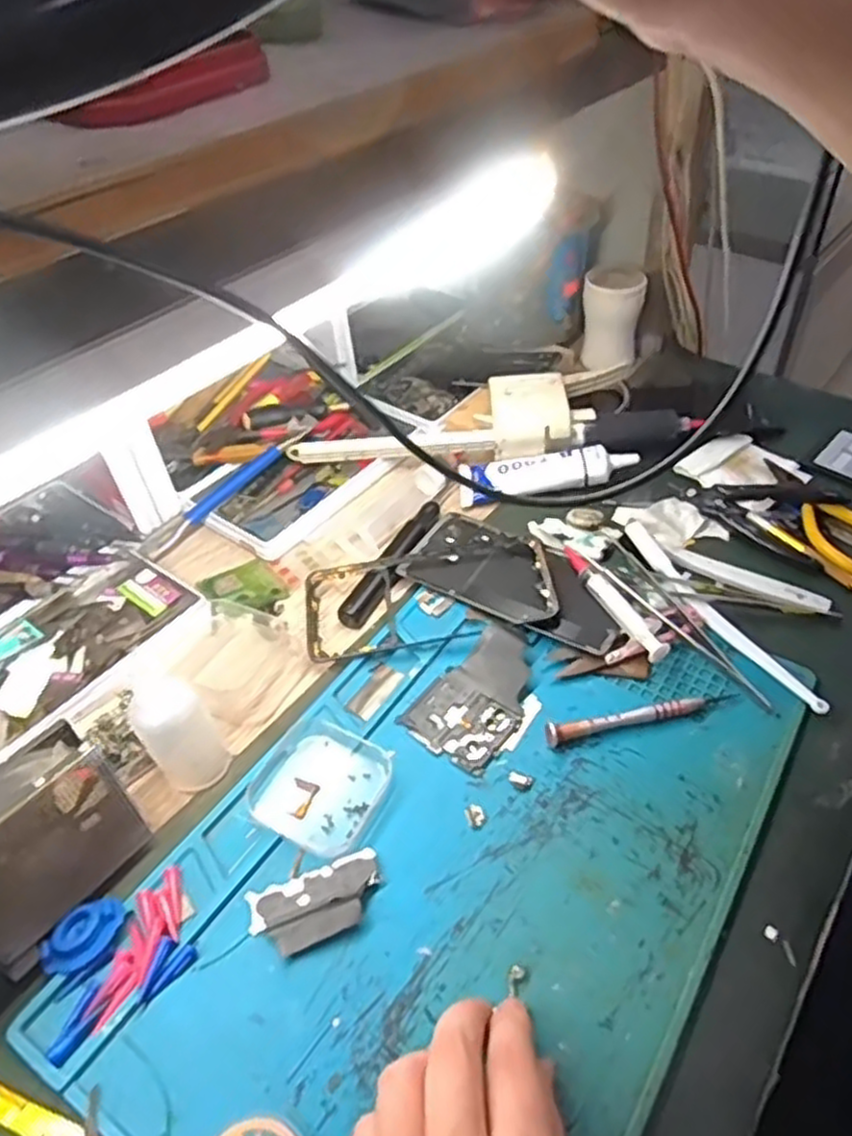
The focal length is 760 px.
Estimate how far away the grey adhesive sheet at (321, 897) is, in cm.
36.4
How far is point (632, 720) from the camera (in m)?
0.430
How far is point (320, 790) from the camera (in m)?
0.400
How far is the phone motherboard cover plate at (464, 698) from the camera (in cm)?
44.4
